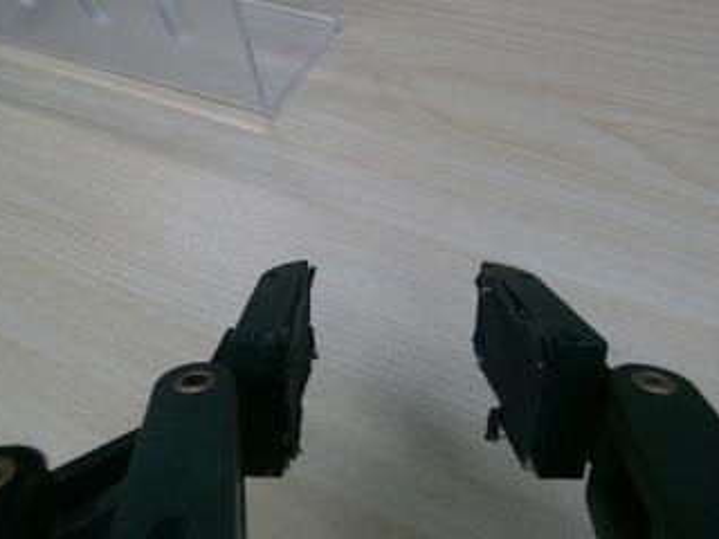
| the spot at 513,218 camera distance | 165 millimetres. |
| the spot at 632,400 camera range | 63 millimetres. |
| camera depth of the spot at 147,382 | 143 millimetres. |
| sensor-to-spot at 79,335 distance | 152 millimetres. |
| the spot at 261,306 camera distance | 82 millimetres. |
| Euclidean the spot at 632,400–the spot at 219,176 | 156 millimetres. |
